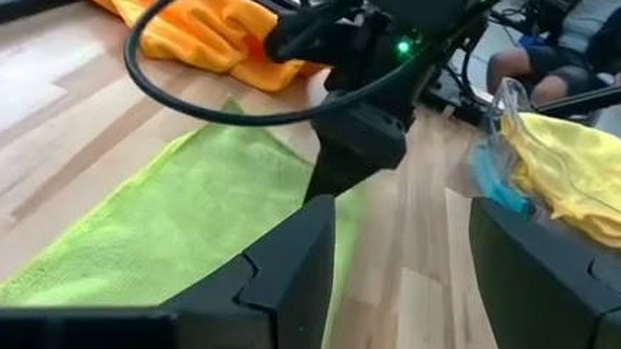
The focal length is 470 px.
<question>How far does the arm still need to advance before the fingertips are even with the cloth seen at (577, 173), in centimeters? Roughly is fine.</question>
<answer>33 cm.</answer>
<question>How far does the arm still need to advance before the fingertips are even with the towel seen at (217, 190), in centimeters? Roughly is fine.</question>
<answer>20 cm.</answer>
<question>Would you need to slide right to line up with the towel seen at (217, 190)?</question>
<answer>No.</answer>
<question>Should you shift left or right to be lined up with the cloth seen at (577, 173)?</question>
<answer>Right.</answer>
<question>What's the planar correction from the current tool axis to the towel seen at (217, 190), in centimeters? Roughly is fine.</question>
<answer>12 cm left / 9 cm down.</answer>
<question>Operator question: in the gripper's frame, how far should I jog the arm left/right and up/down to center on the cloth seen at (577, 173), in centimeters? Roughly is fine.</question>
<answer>20 cm right / 14 cm down.</answer>
